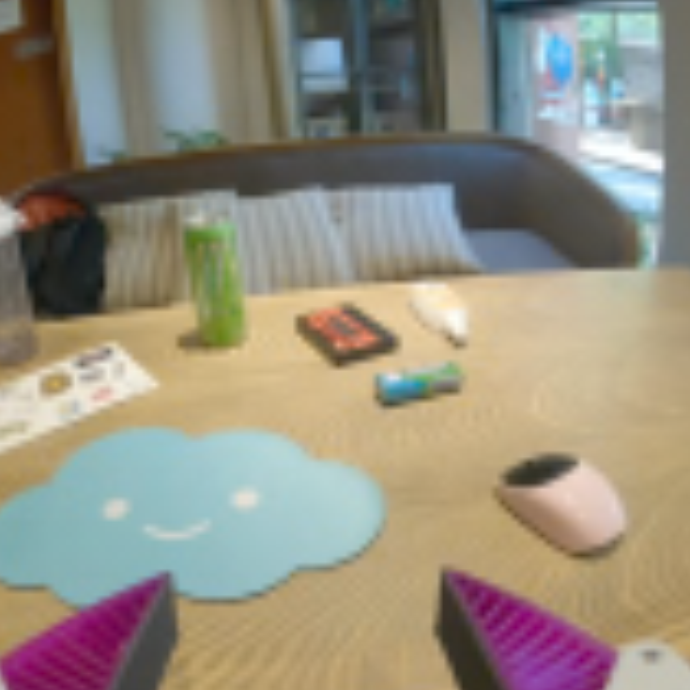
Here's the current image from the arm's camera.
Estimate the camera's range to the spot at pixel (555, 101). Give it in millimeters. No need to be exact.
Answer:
2117 millimetres
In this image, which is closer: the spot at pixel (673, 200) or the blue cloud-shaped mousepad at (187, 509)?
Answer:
the blue cloud-shaped mousepad at (187, 509)
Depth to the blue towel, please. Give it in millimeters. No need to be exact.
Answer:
blue towel not found
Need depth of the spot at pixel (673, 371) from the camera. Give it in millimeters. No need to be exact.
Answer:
574 millimetres
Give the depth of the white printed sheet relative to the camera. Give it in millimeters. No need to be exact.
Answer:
567 millimetres
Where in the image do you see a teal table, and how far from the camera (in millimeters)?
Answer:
not in this picture
